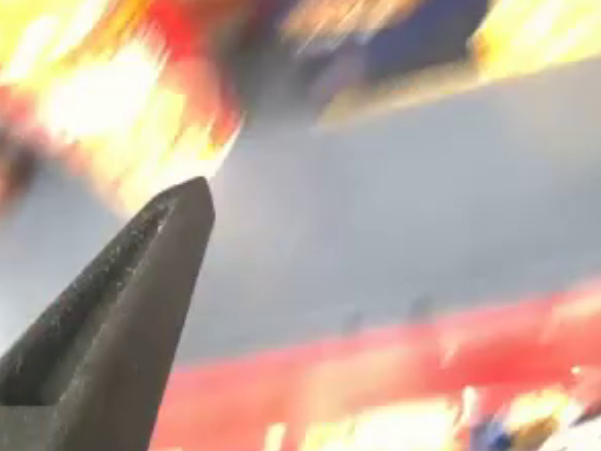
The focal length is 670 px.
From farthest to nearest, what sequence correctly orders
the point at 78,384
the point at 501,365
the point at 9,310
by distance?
the point at 9,310
the point at 501,365
the point at 78,384

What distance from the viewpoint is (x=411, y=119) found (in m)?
0.32

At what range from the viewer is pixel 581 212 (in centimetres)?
25.6

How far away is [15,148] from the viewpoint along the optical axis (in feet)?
1.24

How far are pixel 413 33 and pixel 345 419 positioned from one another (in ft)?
0.54

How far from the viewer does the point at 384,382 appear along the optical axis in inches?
9.98

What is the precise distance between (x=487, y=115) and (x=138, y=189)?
16.7 cm

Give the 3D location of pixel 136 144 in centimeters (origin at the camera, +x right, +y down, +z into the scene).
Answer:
(-6.8, -3.5, 30.7)

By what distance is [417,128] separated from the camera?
0.31 metres

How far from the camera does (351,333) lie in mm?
265

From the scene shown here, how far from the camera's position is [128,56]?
27.5cm

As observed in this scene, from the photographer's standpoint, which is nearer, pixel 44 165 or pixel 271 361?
pixel 271 361

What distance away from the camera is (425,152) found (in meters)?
0.30

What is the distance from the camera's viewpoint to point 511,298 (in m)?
0.25

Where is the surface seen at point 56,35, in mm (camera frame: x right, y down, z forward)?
(-84, -67, 259)

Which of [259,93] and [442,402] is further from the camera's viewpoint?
[259,93]

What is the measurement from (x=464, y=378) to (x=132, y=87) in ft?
0.57

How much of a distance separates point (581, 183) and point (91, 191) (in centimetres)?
24.1

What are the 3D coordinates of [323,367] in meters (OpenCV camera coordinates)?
(0.009, 0.055, 0.260)

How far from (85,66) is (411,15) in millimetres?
131

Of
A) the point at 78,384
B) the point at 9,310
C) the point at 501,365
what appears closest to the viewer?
the point at 78,384

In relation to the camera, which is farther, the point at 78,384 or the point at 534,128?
the point at 534,128

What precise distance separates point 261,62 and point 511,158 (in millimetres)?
155
